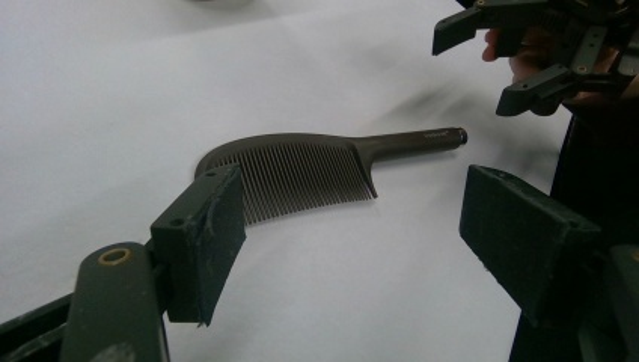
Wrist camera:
deeper of the spot at pixel (91, 18) and the spot at pixel (333, 59): spot at pixel (333, 59)
camera depth of the spot at pixel (143, 46) (centimetres): 20.3
Euclidean distance the spot at pixel (106, 89) to the spot at pixel (333, 59) (centimetres): 17.9
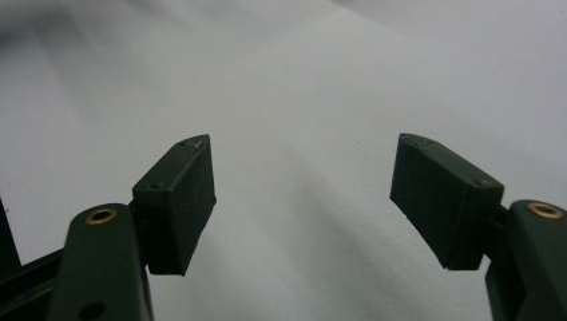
deeper of the spot at pixel (558, 139) and the spot at pixel (51, 202): spot at pixel (51, 202)
camera depth of the spot at pixel (66, 217) (centimetres): 17.5
Euclidean distance the spot at pixel (417, 288) to the spot at pixel (66, 217) (centimetres): 19.8
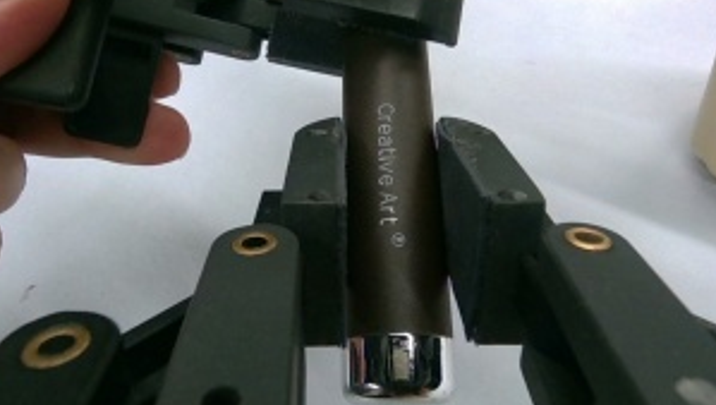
deeper of the spot at pixel (659, 331) and the spot at pixel (516, 133): spot at pixel (516, 133)
camera depth of the spot at pixel (245, 334) (centimetres): 5.5
Euclidean distance the spot at pixel (233, 101) to the spot at pixel (511, 401) (centimetres): 20.9
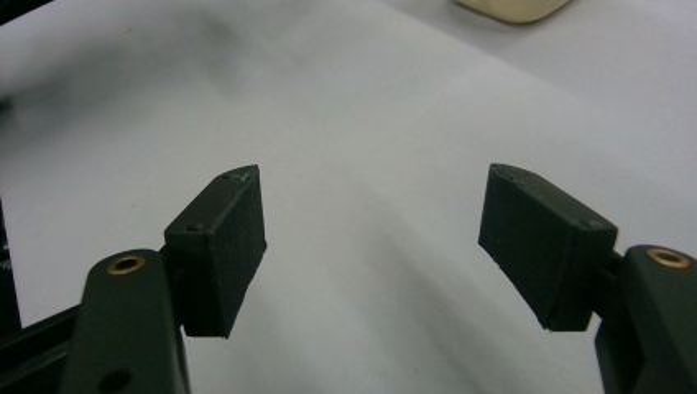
deeper of the spot at pixel (41, 304) and the spot at pixel (209, 110): spot at pixel (209, 110)
camera depth of the spot at pixel (329, 240) (centimetres): 16.7
Euclidean distance the spot at pixel (572, 125) to the spot at pixel (350, 219) (centimetres): 12.3
